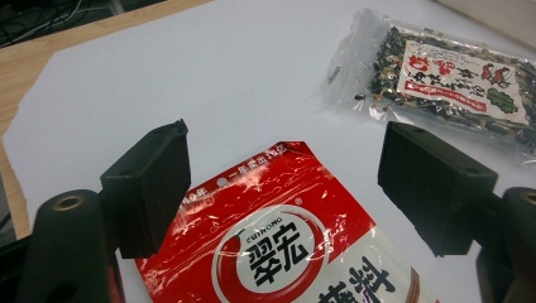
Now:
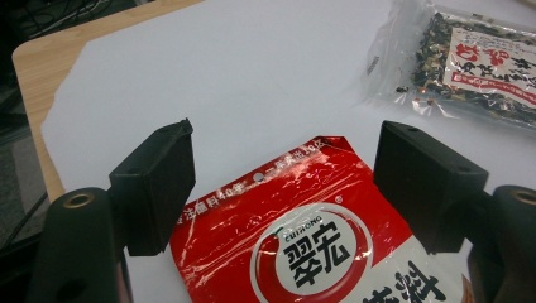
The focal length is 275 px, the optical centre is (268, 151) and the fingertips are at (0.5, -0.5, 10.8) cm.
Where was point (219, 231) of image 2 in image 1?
[182, 235]
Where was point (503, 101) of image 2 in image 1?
[449, 107]
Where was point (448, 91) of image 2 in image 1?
[401, 98]
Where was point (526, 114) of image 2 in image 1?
[468, 118]
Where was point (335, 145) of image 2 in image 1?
[296, 150]
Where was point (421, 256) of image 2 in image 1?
[375, 252]
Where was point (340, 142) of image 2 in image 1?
[301, 146]
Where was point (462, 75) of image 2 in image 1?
[414, 83]
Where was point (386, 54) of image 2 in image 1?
[346, 65]
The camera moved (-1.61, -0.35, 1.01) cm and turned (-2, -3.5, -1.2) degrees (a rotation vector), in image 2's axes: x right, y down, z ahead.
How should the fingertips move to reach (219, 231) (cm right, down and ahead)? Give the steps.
Match in image 1: (182, 235)
Lens distortion: small
Corrected for the turn = (182, 235) rotated by (2, 3.5, 1.2) degrees = (199, 222)
Disparity in x = 199 - 219 = -20 px
Pixels from centre = 199 - 268 = -69 px
Depth = (focal length * move right - pixels from centre * move ahead) / disparity = (275 * (-1.61) - (-69) * 1.01) / (-20) = (-442.75 - (-69.69)) / (-20) = -373.06 / (-20) = 18.7 cm
Right of the camera = (x - centre x) * depth / focal length = (219 - 268) * 18.7 / 275 = -3.3 cm
Down from the camera = (y - centre y) * depth / focal length = (231 - 151) * 18.7 / 275 = 5.4 cm
From the fingertips = (right, down, depth) - fingertips = (-3.3, 5.4, 18.7) - (0.5, -0.5, 10.8) = (-3.8, 5.9, 7.9) cm
Would closing now pinch that exact spot? no
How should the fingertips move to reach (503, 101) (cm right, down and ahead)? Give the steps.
Match in image 1: (449, 107)
Lens distortion: small
Corrected for the turn = (449, 107) rotated by (2, 3.5, 1.2) degrees = (476, 99)
Disparity in x = 476 - 503 = -27 px
Pixels from centre = 476 - 268 = 208 px
Depth = (focal length * move right - pixels from centre * move ahead) / disparity = (275 * (-1.61) - 208 * 1.01) / (-27) = (-442.75 - 210.08) / (-27) = -652.83 / (-27) = 24.2 cm
Right of the camera ~ 21.0 cm
Down from the camera ~ -4.5 cm
From the fingertips = (right, down, depth) - fingertips = (21.0, -4.5, 24.2) - (0.5, -0.5, 10.8) = (20.5, -4.0, 13.4) cm
Would closing now pinch that exact spot? no
